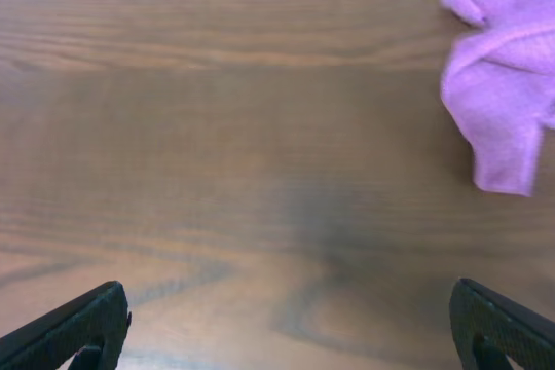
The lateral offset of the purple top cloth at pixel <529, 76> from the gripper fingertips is 7 in to the right.
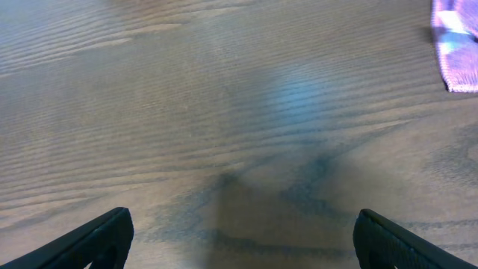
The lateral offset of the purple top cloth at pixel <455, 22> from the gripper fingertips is 8 in to the right.
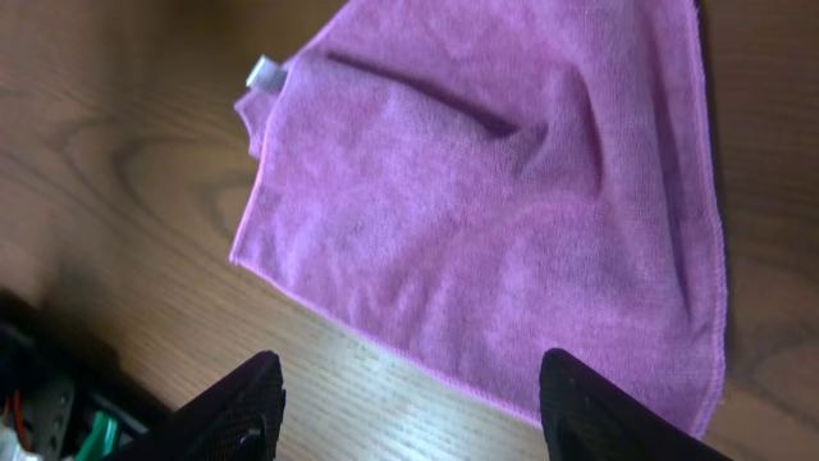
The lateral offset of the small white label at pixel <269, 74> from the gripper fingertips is 3 in to the left.
